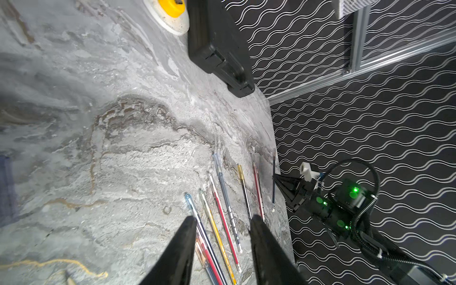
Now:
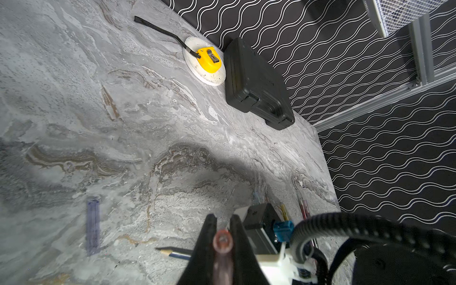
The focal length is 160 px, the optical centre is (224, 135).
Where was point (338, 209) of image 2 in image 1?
[278, 171]
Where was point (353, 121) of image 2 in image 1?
[299, 98]
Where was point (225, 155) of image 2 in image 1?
[186, 115]
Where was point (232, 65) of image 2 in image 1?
[198, 15]
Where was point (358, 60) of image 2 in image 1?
[312, 40]
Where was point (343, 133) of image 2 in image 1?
[289, 107]
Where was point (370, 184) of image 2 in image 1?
[303, 151]
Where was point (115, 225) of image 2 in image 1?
[42, 187]
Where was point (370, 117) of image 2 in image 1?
[311, 95]
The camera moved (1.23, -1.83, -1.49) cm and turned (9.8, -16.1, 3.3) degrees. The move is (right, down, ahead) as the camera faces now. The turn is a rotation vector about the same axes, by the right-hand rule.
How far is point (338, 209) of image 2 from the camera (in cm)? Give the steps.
Match in image 1: (278, 171)
Lens distortion: small
Corrected for the turn = (278, 171) rotated by (-9.8, 16.1, -3.3) degrees = (344, 204)
Parallax in x = 344 - 338 = 6 px, too small to triangulate
Estimated depth ~ 61.5 cm
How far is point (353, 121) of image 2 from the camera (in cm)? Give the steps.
Match in image 1: (299, 98)
Lens distortion: small
Corrected for the turn = (299, 98) rotated by (-9.8, 16.1, -3.3) degrees = (358, 115)
Parallax in y = 115 - 121 = -6 px, too small to triangulate
Estimated depth ~ 75.0 cm
